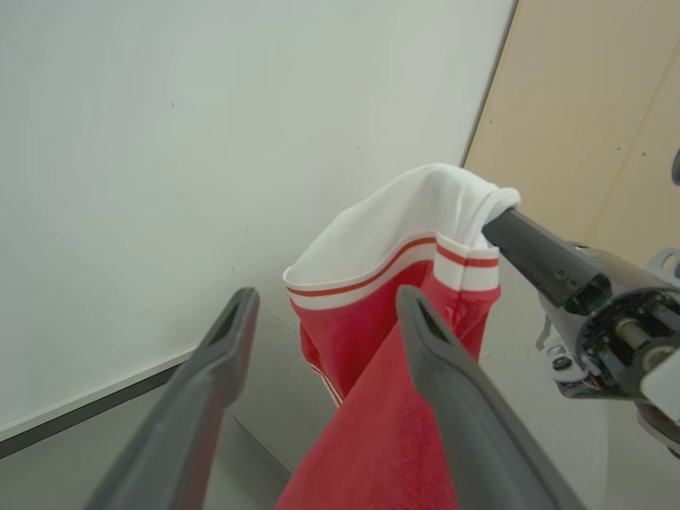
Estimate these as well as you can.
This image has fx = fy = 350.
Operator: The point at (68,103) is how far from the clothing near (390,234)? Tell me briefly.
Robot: The distance is about 520mm.
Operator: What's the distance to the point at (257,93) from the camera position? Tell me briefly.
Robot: Depth: 688mm.
